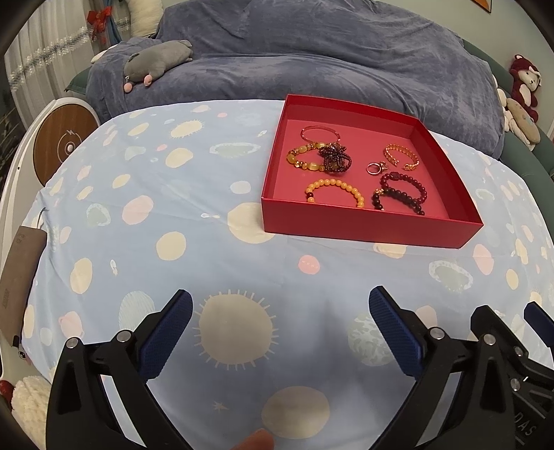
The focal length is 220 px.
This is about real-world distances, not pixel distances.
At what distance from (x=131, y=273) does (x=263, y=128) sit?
28.6 cm

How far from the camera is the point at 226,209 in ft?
0.752

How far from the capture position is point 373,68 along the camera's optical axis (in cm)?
83.8

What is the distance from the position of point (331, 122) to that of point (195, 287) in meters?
0.329

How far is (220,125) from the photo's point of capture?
0.344m

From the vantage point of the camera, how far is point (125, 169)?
0.921 ft

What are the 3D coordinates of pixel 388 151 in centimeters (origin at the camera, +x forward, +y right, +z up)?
(30.3, 17.9, 11.9)

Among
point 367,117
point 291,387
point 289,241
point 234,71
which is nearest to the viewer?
point 291,387

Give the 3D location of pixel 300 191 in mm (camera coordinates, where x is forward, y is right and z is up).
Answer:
(245, 27, 38)

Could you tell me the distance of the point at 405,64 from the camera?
0.772m

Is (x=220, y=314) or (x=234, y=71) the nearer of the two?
(x=220, y=314)

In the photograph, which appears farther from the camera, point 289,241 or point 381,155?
point 381,155

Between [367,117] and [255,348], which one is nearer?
[255,348]

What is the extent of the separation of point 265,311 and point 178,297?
9.6 centimetres

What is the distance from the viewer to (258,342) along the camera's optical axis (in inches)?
6.00

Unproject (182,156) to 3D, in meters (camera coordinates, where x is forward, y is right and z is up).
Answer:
(0.290, -0.139, 0.101)

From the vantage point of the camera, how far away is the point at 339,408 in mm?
117

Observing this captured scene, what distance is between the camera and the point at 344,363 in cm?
14.0

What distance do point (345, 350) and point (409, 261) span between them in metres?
0.112

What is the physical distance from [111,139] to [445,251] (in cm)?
62.5

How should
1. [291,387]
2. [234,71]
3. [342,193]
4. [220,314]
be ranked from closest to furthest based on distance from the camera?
1. [291,387]
2. [220,314]
3. [342,193]
4. [234,71]

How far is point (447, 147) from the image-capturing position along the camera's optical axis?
1.109 ft

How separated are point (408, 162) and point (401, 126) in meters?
0.086
